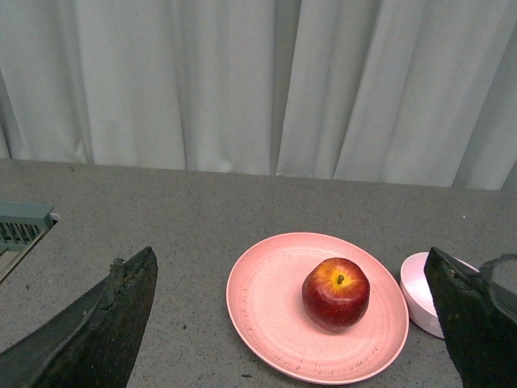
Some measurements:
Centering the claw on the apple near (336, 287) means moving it seventy-nine millimetres right and two hundred millimetres down.
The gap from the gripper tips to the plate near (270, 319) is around three hundred twenty-six millimetres.
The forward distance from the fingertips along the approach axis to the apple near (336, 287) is one hundred eighty-five millimetres.
